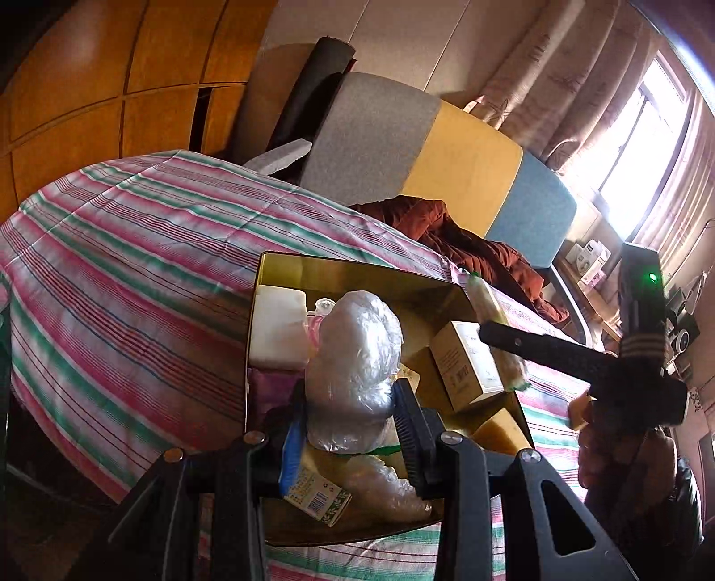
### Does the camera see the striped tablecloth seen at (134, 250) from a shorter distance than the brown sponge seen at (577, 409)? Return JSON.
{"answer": true}

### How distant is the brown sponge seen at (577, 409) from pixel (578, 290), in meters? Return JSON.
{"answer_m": 0.910}

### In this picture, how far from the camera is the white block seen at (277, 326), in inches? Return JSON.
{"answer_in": 10.3}

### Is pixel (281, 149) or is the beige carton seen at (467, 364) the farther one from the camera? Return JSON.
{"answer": "pixel (281, 149)"}

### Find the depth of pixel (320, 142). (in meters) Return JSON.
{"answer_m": 0.876}

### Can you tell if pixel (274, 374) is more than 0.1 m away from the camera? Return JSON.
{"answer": true}

